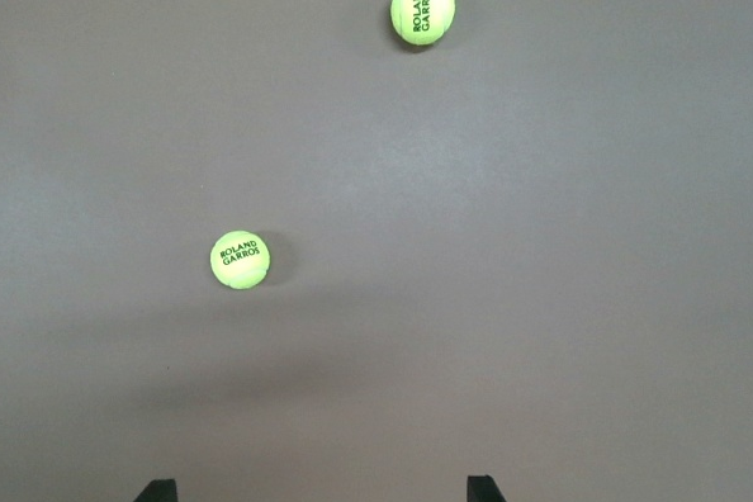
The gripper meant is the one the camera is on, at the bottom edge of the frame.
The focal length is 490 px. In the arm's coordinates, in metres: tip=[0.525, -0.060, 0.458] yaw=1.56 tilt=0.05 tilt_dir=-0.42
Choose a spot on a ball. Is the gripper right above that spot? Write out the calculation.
Ball: pixel (241, 256)
Going straight down, the gripper lands at: (350, 294)
Gap right in the image ≈ -0.121 m
Gap up in the image ≈ 0.053 m
Image right, in the arm's axes = (cos(yaw), sin(yaw)) = (cos(1.56), sin(1.56)) = (0.011, 1.000)
Image up, in the arm's axes = (-sin(yaw), cos(yaw)) = (-1.000, 0.011)
Move = gap right × image right + gap up × image up = -0.121 × (0.011, 1.000) + 0.053 × (-1.000, 0.011) = (-0.054, -0.120) m
New position = tip + move = (0.525, -0.060) + (-0.054, -0.120) = (0.471, -0.180) m
Distance to move = √((-0.054)² + (-0.120)²) = 0.132 m
Lined up (within 0.02 m)? 0.132 ≥ 0.02, so no
